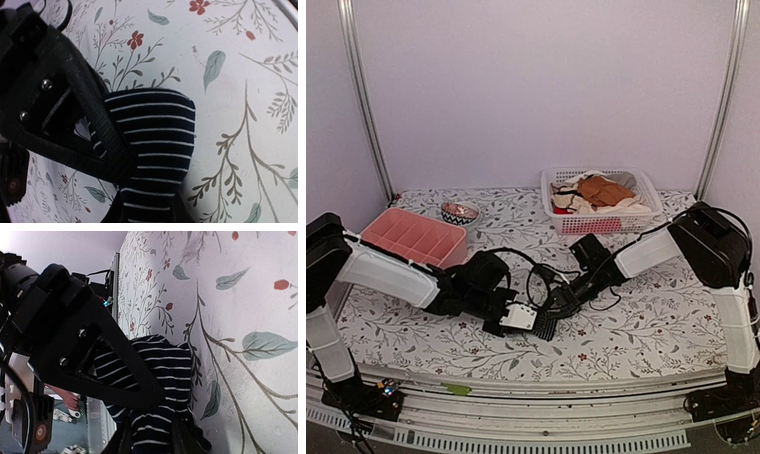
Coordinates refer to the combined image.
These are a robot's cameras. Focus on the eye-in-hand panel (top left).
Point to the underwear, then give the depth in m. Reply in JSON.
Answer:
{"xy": [155, 135], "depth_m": 0.077}

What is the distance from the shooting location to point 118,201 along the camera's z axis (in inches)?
2.73

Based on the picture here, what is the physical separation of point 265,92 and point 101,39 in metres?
0.16

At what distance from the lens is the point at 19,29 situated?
5.4cm

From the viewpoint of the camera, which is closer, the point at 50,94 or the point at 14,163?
the point at 50,94

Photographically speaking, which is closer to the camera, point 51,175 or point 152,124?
point 152,124

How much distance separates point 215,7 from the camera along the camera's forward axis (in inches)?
3.92

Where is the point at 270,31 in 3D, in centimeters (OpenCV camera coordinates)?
(8.6, -5.4, 7.9)

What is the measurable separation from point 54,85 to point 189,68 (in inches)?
3.37

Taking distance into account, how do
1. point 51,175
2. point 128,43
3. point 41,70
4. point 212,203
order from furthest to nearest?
point 51,175 > point 128,43 > point 212,203 > point 41,70

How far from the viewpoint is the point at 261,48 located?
0.08m

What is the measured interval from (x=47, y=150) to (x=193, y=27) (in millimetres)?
125

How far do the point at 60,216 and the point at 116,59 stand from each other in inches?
8.79

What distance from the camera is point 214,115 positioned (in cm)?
9.5

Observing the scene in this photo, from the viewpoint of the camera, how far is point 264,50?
0.266 ft

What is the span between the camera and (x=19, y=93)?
61mm

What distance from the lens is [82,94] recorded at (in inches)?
2.62

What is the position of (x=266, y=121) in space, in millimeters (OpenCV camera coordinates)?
(73, 7, 78)

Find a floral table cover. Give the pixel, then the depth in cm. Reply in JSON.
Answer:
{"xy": [242, 79], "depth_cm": 8.8}
